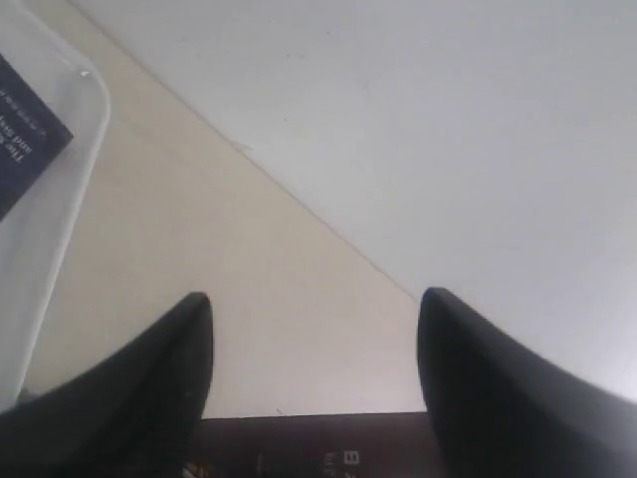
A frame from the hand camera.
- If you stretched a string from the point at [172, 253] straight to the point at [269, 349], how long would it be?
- Around 14.2 cm
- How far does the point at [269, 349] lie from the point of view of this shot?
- Around 46.5 cm
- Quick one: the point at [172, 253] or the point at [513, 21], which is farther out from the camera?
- The point at [172, 253]
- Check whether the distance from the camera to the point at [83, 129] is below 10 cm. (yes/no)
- No
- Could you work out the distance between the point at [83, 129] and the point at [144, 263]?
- Around 10.2 cm
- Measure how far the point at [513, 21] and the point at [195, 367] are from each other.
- Around 31.6 cm
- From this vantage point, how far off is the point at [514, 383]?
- Around 7.5 cm
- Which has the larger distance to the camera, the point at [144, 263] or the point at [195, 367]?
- The point at [144, 263]
